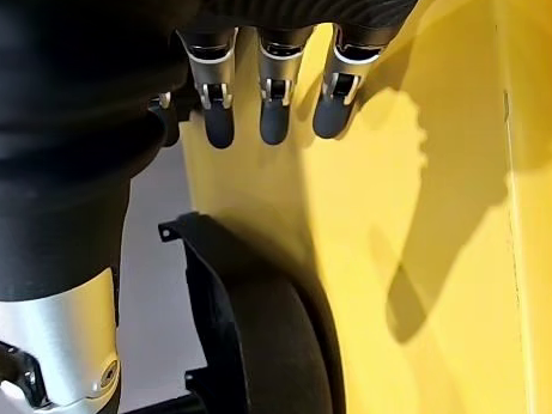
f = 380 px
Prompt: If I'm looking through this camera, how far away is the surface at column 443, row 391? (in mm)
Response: Depth: 144 millimeters.

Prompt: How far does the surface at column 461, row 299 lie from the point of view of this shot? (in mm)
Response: 124 millimeters, roughly.

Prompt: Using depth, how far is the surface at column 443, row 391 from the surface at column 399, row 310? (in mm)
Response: I'd say 31 millimeters.

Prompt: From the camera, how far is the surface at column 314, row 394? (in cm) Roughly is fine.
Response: Looks like 22 centimeters.

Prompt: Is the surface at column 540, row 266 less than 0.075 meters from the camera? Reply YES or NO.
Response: NO

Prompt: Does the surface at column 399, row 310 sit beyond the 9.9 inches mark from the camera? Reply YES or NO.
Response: NO

